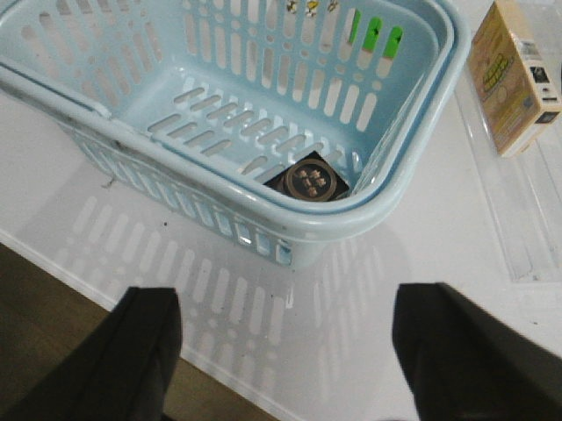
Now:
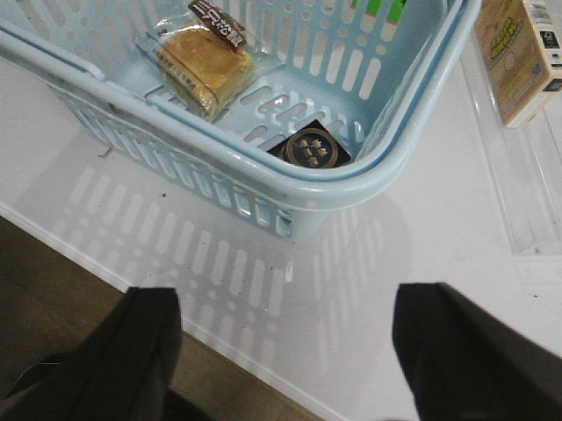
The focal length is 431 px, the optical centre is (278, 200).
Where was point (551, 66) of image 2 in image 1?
[541, 99]
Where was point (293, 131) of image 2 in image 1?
[293, 161]
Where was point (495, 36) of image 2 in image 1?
[487, 71]
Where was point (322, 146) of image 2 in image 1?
[321, 177]
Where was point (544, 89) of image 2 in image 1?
[536, 121]
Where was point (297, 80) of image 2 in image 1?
[296, 112]
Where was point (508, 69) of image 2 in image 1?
[501, 102]
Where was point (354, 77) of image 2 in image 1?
[351, 110]
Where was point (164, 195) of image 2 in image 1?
[166, 223]
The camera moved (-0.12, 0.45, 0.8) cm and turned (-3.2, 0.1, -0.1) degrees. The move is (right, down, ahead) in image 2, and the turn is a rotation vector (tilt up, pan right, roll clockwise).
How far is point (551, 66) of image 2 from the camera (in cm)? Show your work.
Match in image 1: (541, 99)
Lens distortion: small
Without the rotation = (541, 99) rotated by (3.2, -0.1, 0.1) degrees = (544, 74)
Shift in y = 74 - 66 = 8 px, too small to triangulate
Depth by eye ≈ 39.3 cm
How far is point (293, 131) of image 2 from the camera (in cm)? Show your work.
Match in image 1: (293, 161)
Lens distortion: small
Without the rotation = (293, 161) rotated by (3.2, -0.1, 0.1) degrees = (292, 137)
Shift in y = 137 - 131 = 6 px, too small to triangulate
Depth by eye ≈ 44.6 cm
